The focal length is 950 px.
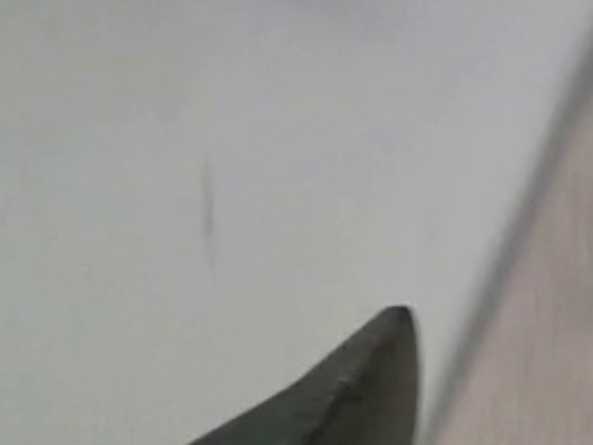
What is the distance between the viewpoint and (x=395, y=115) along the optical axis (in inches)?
7.47

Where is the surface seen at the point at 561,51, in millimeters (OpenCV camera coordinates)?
(53, -35, 186)

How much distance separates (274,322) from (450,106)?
0.058 meters

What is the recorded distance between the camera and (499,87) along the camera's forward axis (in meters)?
0.188

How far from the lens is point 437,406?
0.211 metres

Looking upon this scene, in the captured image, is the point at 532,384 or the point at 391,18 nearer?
the point at 391,18

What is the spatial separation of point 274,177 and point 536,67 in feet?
0.186

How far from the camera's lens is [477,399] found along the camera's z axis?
211mm

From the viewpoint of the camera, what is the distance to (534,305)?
20.4 cm

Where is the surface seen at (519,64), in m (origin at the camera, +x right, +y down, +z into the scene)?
(0.044, -0.032, 0.187)

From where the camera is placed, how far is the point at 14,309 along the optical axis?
20.1 centimetres

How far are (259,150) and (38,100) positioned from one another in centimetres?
3.9

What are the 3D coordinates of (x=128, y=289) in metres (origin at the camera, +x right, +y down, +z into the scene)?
(-0.031, 0.013, 0.200)

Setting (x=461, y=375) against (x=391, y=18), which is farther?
(x=461, y=375)

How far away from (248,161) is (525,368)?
3.01 inches

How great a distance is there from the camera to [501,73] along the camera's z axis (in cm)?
18.7

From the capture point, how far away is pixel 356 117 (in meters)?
0.190

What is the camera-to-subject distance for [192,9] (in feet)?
0.601

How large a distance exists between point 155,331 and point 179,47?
57 millimetres

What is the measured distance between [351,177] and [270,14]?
3.5cm
